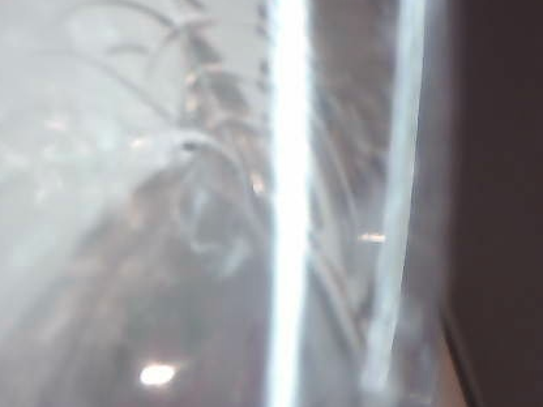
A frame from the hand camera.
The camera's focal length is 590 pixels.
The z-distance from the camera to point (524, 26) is 0.50 m.
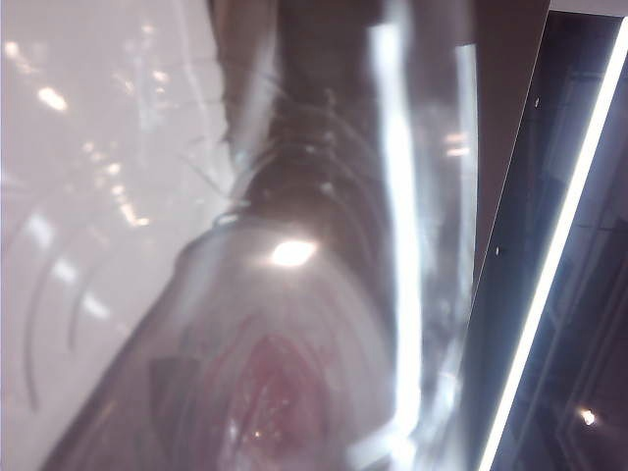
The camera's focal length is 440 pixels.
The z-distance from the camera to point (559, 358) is 2.71 m.
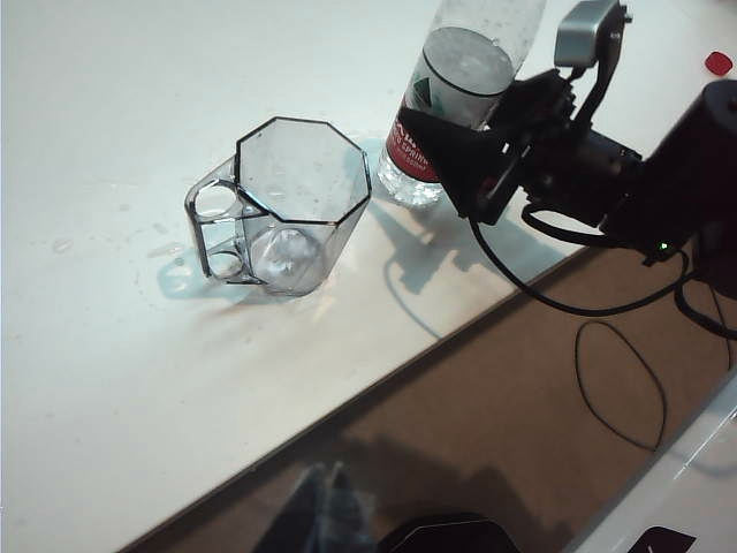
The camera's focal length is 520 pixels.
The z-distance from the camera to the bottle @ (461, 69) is 0.33 m.
